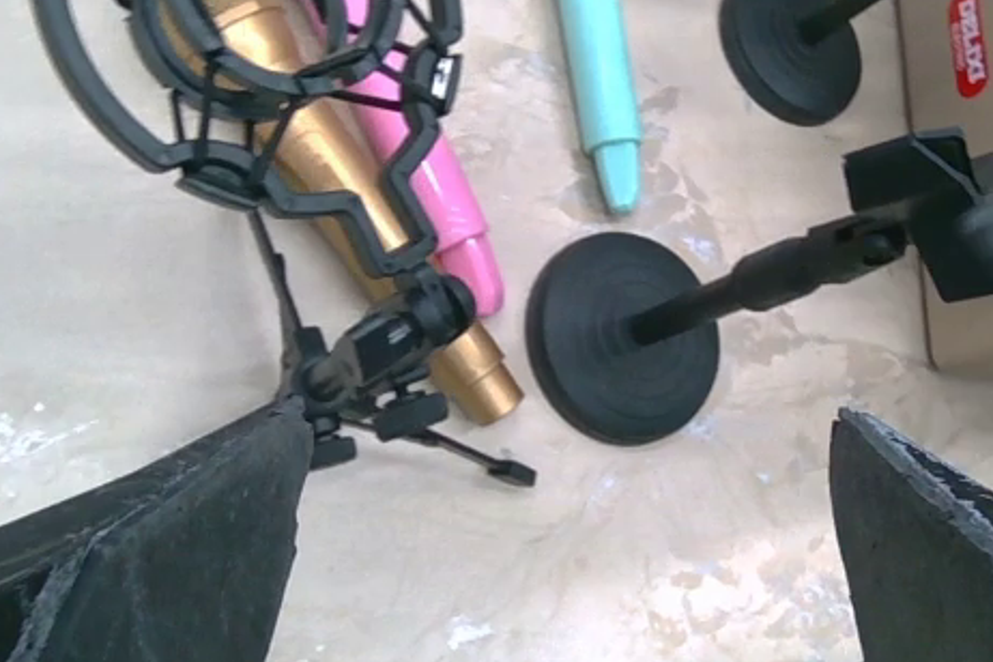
Is the separation between the gold microphone at (x=323, y=162) and the tool tip below 20 centimetres?
No
Along the line the hand is pointing, how far ahead of the fingertips does the pink microphone at (x=463, y=248) lie, in centimeters? Roughly is fine. Spell it out.
Twenty-one centimetres
Where does the pink microphone at (x=463, y=248) sit laterally compared with the fingertips, in centimeters? Roughly is fine. Spell it out.
Six centimetres left
